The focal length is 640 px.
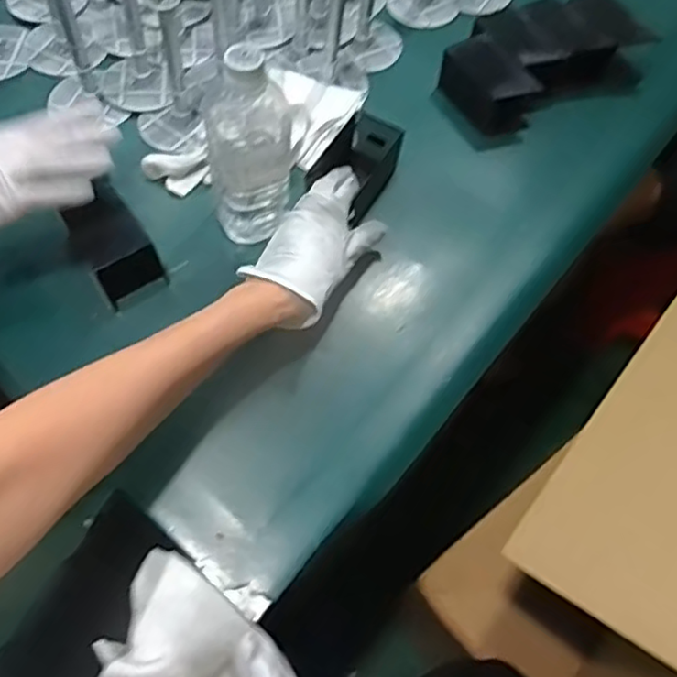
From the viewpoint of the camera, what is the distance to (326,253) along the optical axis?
51.9 cm

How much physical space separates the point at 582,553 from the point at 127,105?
649 millimetres

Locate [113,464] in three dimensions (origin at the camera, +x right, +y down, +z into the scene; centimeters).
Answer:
(-14.8, 8.1, 42.1)

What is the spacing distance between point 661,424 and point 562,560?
0.174 meters

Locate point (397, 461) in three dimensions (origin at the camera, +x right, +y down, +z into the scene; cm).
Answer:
(4.8, 10.1, 54.5)

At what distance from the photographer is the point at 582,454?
0.678 metres

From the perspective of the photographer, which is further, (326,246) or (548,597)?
(548,597)

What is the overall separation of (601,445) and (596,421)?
2.9 cm

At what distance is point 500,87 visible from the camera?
65.4 cm

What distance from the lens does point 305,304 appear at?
19.78 inches

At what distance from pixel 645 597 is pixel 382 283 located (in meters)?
0.355

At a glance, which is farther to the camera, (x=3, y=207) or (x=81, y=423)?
(x=3, y=207)

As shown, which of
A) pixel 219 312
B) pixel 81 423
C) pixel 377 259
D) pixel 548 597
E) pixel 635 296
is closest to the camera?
pixel 81 423

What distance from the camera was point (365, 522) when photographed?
44.57 inches

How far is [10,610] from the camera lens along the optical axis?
59.2 cm

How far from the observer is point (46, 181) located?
0.496 meters

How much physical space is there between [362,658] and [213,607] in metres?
0.762

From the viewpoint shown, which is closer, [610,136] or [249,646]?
[249,646]

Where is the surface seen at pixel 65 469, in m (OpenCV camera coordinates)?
(-0.161, 0.076, 0.378)

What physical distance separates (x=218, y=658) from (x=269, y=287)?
25.2 cm

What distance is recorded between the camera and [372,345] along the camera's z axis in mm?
586

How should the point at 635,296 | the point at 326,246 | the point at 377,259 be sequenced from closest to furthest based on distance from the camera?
the point at 326,246, the point at 377,259, the point at 635,296

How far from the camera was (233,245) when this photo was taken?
601mm
